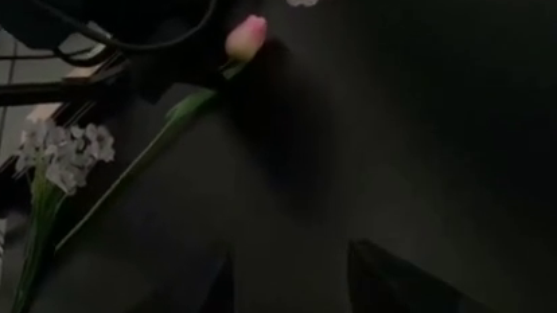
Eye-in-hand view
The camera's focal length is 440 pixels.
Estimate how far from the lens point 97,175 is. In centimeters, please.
49.0cm from the camera.
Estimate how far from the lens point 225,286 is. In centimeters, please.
8.4cm from the camera.
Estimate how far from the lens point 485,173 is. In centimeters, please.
25.9cm from the camera.
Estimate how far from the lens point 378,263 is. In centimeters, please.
8.8cm from the camera.
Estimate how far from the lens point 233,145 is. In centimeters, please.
38.7cm from the camera.
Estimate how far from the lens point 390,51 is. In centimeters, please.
34.2cm from the camera.
